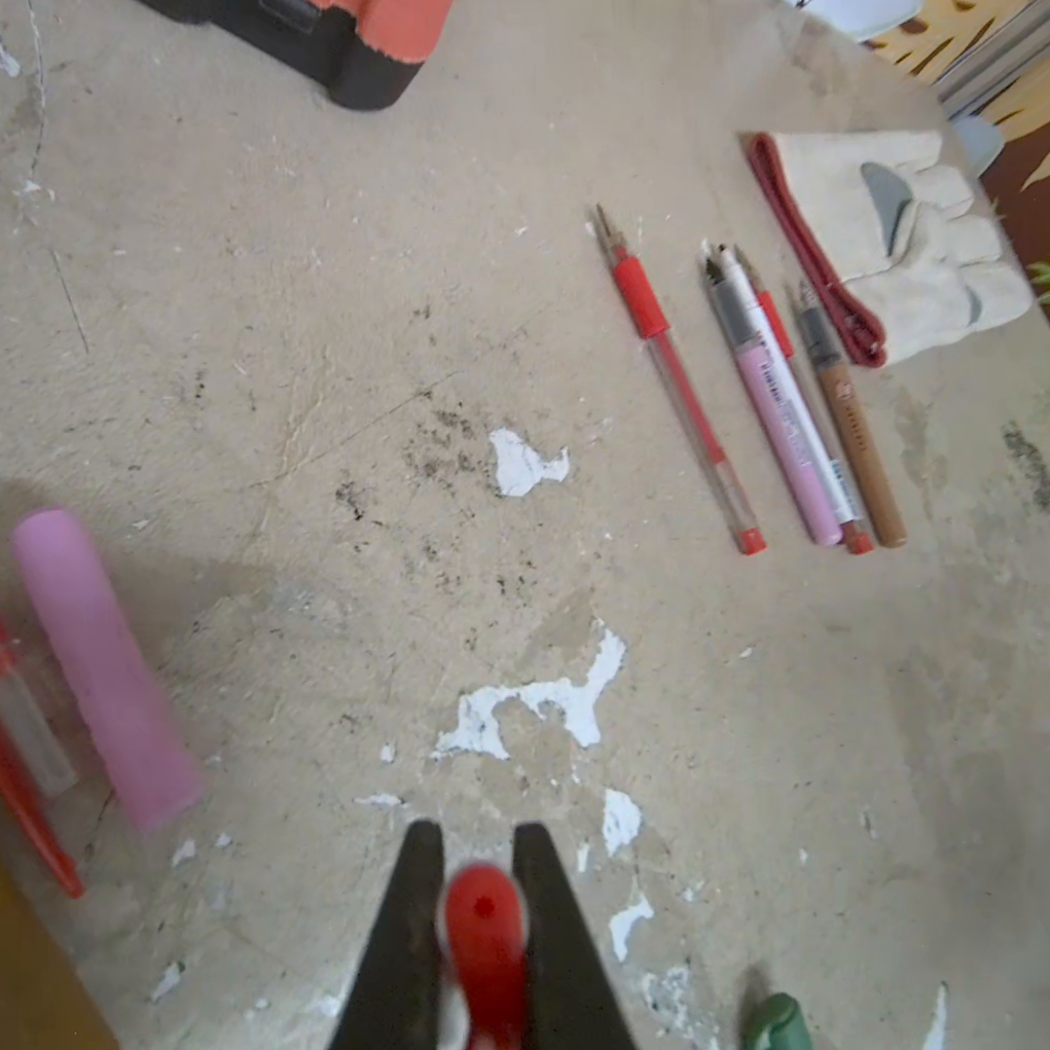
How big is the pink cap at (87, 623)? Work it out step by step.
Physical size ≈ 5.8 cm
Opposite edges: (38, 511), (173, 818)
Size in the image = √((173 − 38)² + (818 − 511)²) = 335 px
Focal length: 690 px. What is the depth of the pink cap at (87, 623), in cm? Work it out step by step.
Distance = focal length × physical size / size in the image = 690 × 5.8 / 335 = 11.9 cm
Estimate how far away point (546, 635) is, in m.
0.20
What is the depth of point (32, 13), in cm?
18.0
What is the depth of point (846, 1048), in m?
0.20
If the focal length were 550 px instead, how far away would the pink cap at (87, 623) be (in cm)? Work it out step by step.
Distance = focal length × physical size / size in the image = 550 × 5.8 / 335 = 9.5 cm
